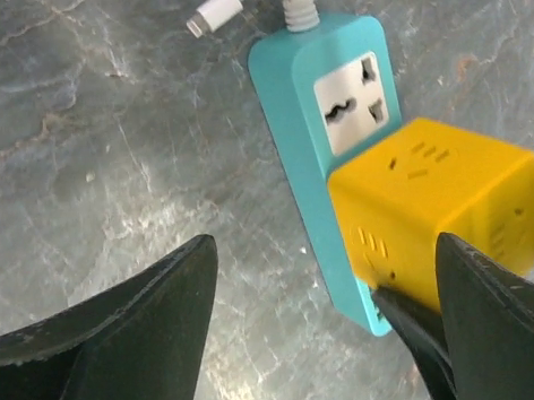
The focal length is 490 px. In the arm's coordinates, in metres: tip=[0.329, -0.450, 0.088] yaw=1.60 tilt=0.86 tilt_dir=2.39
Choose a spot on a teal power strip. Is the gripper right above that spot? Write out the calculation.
Teal power strip: at (293, 59)
Where the gripper would land: (212, 184)
Offset right in the image ≈ 0.022 m
Offset up in the image ≈ 0.051 m
Image right, in the arm's axes = (cos(yaw), sin(yaw)) = (cos(1.60), sin(1.60)) = (-0.029, 1.000)
Image up, in the arm's axes = (-sin(yaw), cos(yaw)) = (-1.000, -0.029)
Move = offset right * image right + offset up * image up = 0.022 * (-0.029, 1.000) + 0.051 * (-1.000, -0.029) = (-0.052, 0.021) m
New position = tip + move = (0.329, -0.450) + (-0.052, 0.021) = (0.277, -0.429) m
Distance to move = sqrt((-0.052)^2 + 0.021^2) = 0.056 m
Lined up (within 0.02 m)? 0.056 >= 0.02, so no
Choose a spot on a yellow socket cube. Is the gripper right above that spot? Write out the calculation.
Yellow socket cube: at (440, 180)
Where the gripper would land: (212, 184)
Offset right in the image ≈ 0.055 m
Offset up in the image ≈ 0.008 m
Image right, in the arm's axes = (cos(yaw), sin(yaw)) = (cos(1.60), sin(1.60)) = (-0.029, 1.000)
Image up, in the arm's axes = (-sin(yaw), cos(yaw)) = (-1.000, -0.029)
Move = offset right * image right + offset up * image up = 0.055 * (-0.029, 1.000) + 0.008 * (-1.000, -0.029) = (-0.010, 0.055) m
New position = tip + move = (0.329, -0.450) + (-0.010, 0.055) = (0.319, -0.395) m
Distance to move = sqrt((-0.010)^2 + 0.055^2) = 0.056 m
Lined up (within 0.02 m)? 0.056 >= 0.02, so no
